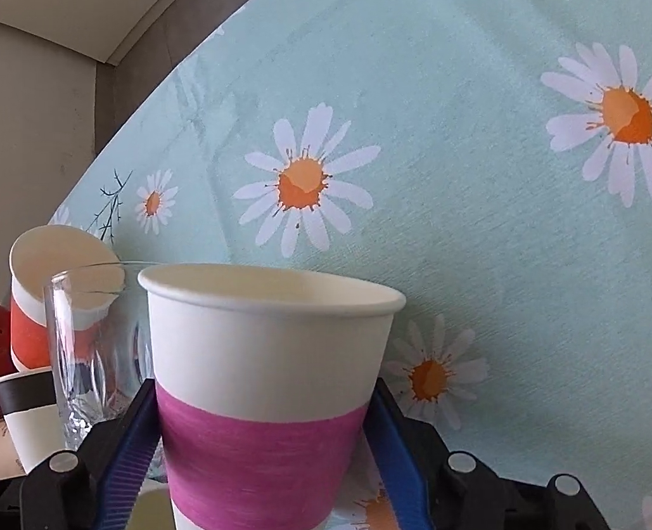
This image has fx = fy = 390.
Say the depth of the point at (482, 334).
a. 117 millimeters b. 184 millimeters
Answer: a.
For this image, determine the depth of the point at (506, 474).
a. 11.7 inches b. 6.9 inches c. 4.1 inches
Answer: c.
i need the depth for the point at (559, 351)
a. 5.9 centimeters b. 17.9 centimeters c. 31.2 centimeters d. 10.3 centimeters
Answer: d.
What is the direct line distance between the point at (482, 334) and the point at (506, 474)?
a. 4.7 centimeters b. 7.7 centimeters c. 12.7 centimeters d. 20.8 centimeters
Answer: a.
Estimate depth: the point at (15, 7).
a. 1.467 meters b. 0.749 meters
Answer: b.
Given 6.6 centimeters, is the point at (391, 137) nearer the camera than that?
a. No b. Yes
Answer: a.
